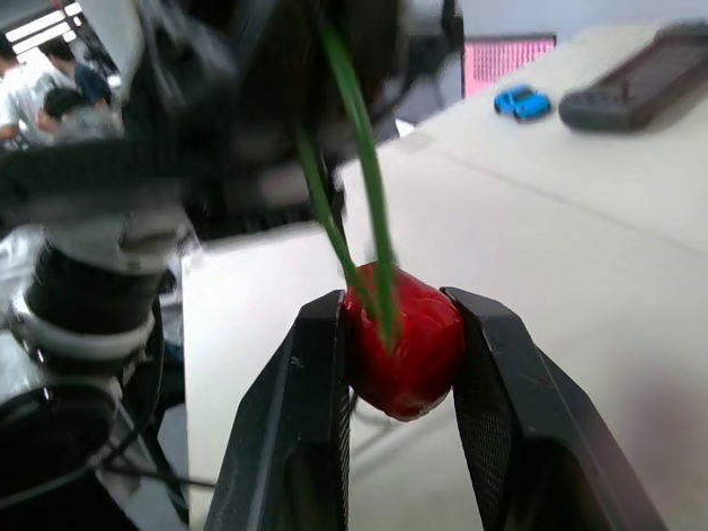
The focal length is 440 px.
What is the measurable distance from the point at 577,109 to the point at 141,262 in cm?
45.3

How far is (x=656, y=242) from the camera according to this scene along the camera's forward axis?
0.31m

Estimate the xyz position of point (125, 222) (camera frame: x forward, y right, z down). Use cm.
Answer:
(20.3, -10.5, -2.0)

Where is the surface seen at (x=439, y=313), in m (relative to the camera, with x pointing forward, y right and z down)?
(0.077, 0.015, 0.009)

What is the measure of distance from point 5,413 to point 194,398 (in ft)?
0.61

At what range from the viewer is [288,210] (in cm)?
11.5

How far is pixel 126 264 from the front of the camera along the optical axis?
0.730ft

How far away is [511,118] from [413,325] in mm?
578

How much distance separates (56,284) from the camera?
0.726 feet

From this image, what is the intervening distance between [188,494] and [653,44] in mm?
659

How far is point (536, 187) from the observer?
0.43m

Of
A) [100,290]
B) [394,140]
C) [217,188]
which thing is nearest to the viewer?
[217,188]

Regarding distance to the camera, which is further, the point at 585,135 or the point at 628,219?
the point at 585,135

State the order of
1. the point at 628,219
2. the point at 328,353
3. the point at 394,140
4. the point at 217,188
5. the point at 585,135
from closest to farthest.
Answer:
the point at 328,353 < the point at 217,188 < the point at 628,219 < the point at 585,135 < the point at 394,140

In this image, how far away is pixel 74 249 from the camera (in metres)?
0.21

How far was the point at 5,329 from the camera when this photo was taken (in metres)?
0.24

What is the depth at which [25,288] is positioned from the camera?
9.16 inches

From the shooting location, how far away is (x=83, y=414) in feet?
0.81

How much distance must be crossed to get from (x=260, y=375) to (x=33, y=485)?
0.26 metres

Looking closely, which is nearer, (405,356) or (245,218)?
(405,356)

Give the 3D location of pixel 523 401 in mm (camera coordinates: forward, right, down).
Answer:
(60, 23, 19)

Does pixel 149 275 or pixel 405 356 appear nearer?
pixel 405 356

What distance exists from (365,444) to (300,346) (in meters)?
0.24
